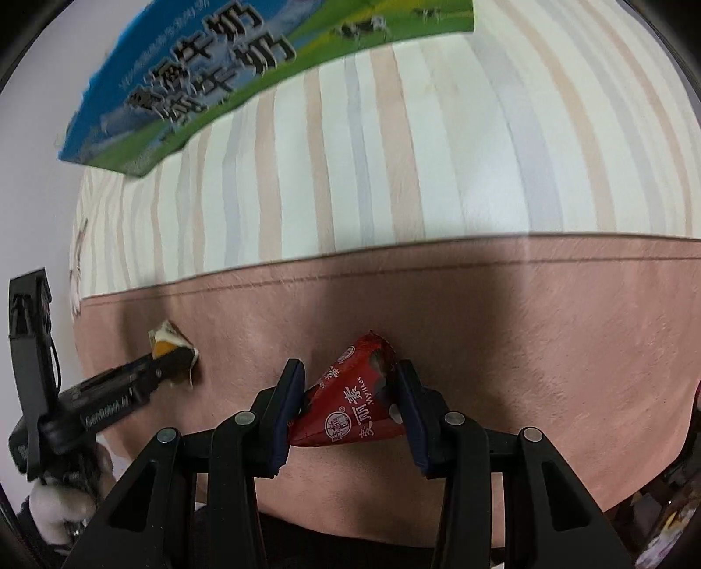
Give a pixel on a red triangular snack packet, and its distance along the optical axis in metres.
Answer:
(351,407), 0.092 metres

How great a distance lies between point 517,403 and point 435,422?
0.062 meters

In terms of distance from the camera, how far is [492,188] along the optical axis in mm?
100

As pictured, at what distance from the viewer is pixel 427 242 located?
11.5 centimetres

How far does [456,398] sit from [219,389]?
0.527ft

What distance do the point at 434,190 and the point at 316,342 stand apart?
0.097 metres

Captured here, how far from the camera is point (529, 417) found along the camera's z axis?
9.8cm

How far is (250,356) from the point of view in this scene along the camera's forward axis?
0.160 meters

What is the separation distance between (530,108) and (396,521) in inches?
10.11

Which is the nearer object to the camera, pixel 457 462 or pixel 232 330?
pixel 457 462

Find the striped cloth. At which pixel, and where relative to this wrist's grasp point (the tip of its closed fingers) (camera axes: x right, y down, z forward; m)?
(394, 153), offset (0.020, -0.104, -0.012)

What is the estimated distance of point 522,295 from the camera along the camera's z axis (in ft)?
0.325

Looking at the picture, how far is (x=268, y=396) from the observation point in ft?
0.284

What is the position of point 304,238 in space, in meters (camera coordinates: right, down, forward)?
(-0.024, -0.029, 0.140)

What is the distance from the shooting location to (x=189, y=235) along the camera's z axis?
17.8 cm

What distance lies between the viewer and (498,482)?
4.11 inches

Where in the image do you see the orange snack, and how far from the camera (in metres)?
(169, 339), 0.181 metres

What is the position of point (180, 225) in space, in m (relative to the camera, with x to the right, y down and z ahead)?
(-0.136, -0.055, 0.181)

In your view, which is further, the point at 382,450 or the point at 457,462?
the point at 382,450

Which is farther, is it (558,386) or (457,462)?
(558,386)
